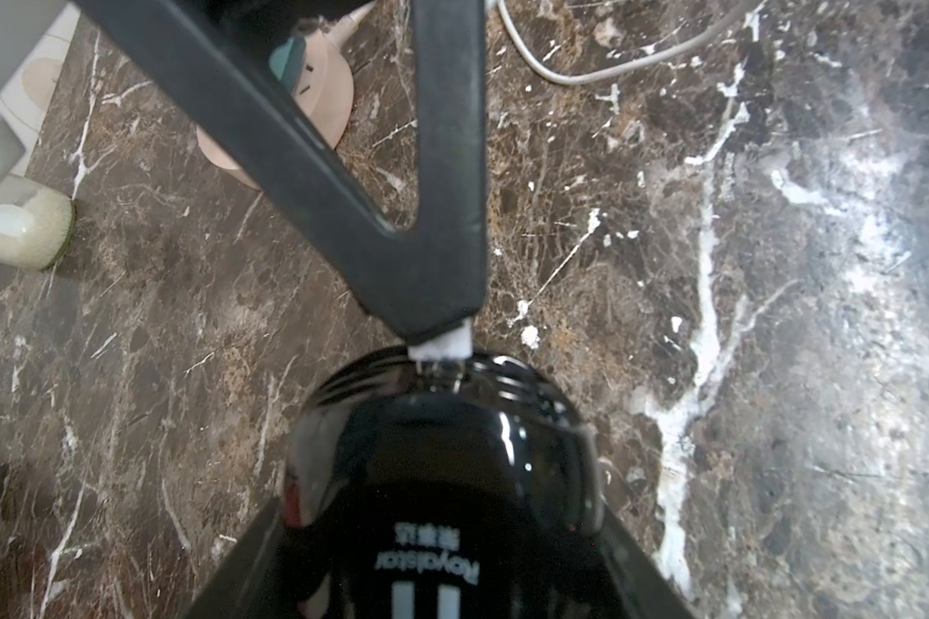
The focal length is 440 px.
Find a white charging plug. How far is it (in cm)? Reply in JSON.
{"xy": [440, 345], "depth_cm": 7.2}
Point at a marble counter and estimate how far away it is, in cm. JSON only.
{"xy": [763, 283], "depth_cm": 16.7}
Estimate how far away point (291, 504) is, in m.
0.073
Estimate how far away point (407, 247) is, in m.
0.064
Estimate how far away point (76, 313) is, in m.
0.330
